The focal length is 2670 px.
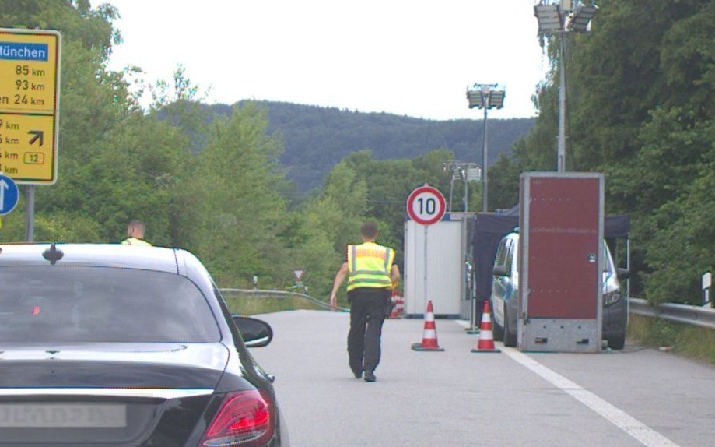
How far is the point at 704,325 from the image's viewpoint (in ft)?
141

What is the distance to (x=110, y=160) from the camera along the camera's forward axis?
62.2 metres

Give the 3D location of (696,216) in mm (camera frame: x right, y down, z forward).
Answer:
(6985, -130, 55217)

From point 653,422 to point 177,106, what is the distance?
40616 mm

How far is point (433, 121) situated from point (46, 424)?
103 ft

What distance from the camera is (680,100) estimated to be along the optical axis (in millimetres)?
59214

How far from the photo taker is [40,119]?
50520mm

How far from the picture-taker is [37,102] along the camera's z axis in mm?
50527

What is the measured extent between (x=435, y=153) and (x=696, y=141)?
55.4 feet

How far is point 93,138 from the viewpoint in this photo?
60.3 meters

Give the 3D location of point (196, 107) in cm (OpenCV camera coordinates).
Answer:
(-423, -303, 7002)

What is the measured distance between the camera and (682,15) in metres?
58.6

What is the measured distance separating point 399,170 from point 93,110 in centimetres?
2120

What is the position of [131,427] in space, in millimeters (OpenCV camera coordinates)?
(-807, 727, 9524)

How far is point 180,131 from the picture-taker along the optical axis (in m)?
61.9

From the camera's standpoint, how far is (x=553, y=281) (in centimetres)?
4022

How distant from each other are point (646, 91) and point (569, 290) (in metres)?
20.2
